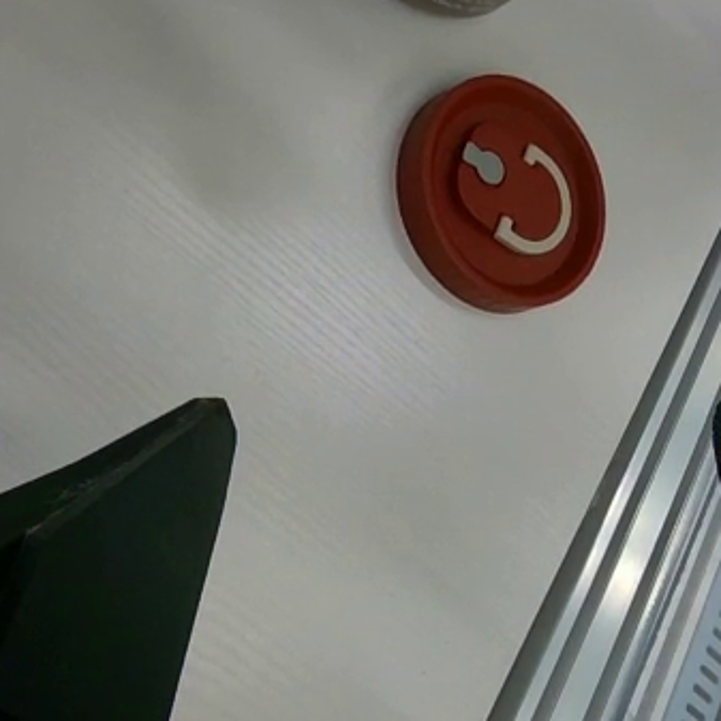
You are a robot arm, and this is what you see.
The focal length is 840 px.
Q: How far away from the fingertips is the red lid located at (501, 195)? Reply in plain English.
A: Distance from the claw tips to the red lid located at (501, 195) is estimated at 26.0 centimetres.
